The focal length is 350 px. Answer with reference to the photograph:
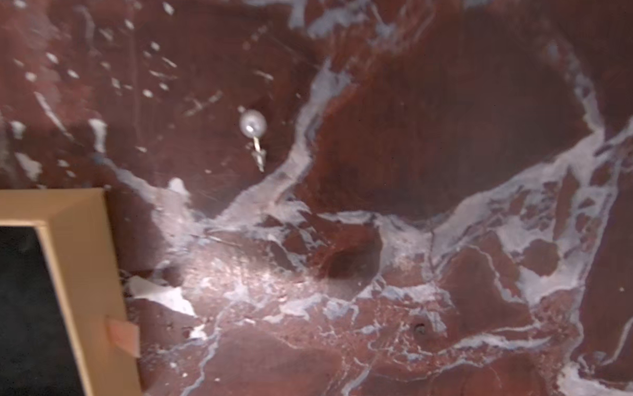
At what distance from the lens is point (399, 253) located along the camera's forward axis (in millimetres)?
129

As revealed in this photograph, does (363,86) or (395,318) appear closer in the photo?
(363,86)

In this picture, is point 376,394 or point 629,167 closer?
point 629,167

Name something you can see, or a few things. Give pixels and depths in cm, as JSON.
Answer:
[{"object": "open box", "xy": [77, 317], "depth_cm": 10.1}]

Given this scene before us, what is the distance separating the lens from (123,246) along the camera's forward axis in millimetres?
126

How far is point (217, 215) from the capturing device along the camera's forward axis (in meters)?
0.124

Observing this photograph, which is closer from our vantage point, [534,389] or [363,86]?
[363,86]

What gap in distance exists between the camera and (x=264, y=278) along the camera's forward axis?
13.1cm

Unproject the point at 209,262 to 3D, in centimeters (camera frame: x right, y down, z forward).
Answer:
(-4.0, 2.2, 12.8)

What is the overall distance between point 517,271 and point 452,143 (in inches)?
2.04

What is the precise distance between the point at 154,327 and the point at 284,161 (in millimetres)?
82

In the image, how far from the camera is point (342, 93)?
113 millimetres

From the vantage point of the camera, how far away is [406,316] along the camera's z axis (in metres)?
0.136

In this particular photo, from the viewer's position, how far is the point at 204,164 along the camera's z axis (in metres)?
0.119

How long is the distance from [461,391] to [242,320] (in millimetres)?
94

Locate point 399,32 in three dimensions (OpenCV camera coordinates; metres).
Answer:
(0.024, -0.045, 0.109)

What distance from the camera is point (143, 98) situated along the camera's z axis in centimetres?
11.2
